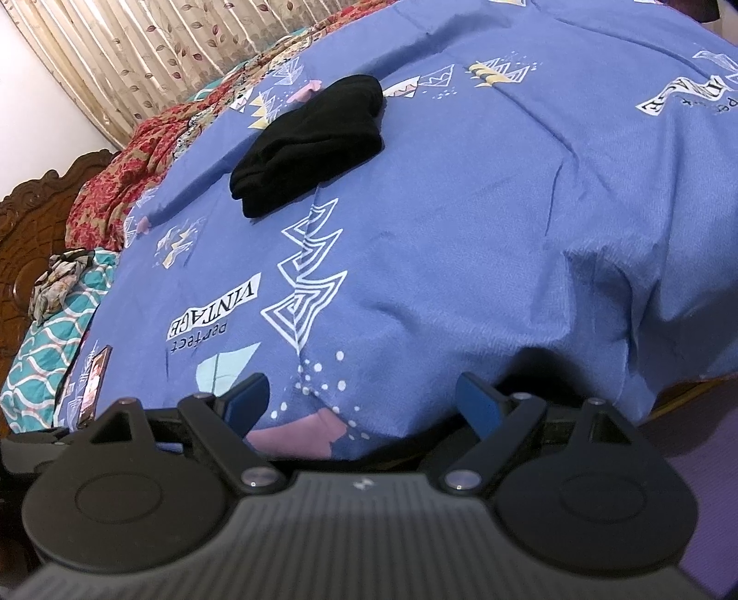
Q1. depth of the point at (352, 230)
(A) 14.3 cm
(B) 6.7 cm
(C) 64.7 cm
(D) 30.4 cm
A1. D

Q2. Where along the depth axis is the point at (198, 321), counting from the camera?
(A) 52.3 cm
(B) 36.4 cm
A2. B

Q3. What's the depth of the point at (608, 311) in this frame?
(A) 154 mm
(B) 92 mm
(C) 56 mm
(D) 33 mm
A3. A

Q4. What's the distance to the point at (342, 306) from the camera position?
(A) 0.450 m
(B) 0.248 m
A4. B

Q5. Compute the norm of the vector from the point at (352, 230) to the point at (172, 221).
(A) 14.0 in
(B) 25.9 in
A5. B

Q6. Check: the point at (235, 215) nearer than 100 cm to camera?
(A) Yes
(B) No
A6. A

